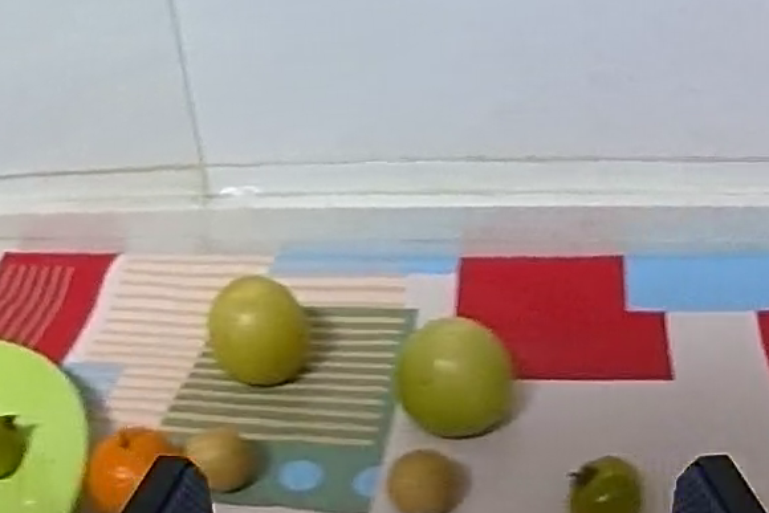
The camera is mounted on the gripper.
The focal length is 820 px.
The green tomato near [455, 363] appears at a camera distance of 32 cm.
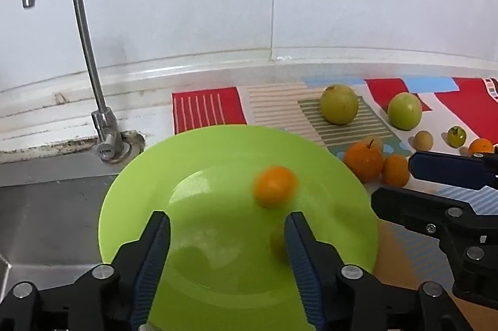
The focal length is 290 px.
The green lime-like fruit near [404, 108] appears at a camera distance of 31 cm.
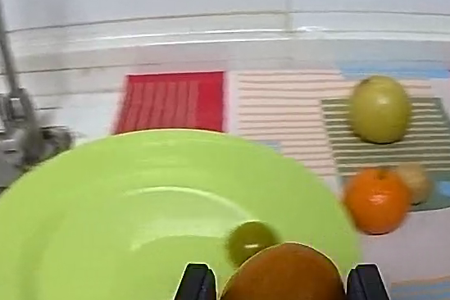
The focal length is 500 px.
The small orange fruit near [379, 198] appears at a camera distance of 28 cm.
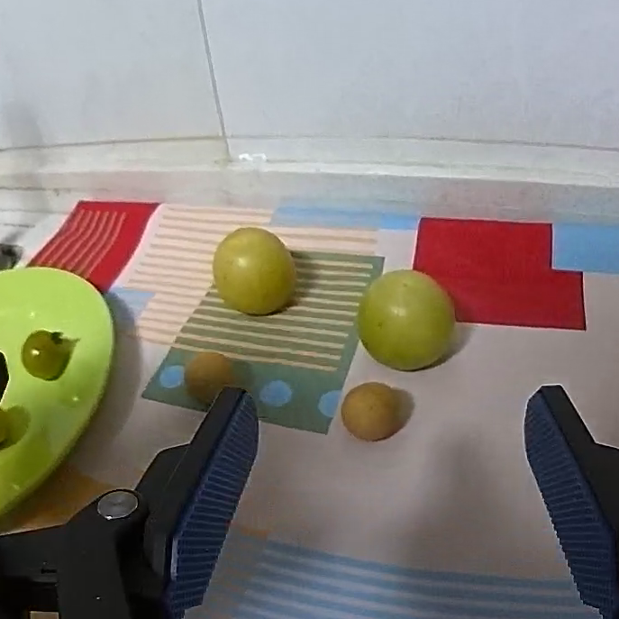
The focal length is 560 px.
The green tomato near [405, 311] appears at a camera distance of 26 cm.
